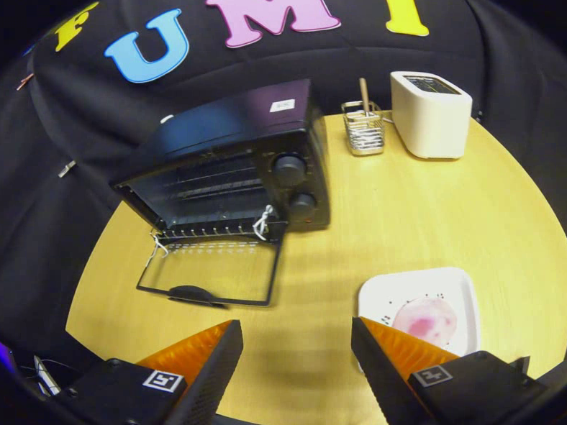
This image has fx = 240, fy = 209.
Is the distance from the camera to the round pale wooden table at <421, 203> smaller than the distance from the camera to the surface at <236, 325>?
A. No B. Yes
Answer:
A
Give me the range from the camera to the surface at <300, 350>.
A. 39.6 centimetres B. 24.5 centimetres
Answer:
B
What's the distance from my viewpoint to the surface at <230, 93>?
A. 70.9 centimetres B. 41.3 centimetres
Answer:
A
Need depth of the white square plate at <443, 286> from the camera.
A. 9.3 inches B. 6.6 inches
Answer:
A
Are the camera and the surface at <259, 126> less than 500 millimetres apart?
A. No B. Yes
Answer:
B
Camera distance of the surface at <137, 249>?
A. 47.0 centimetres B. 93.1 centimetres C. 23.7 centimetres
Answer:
A
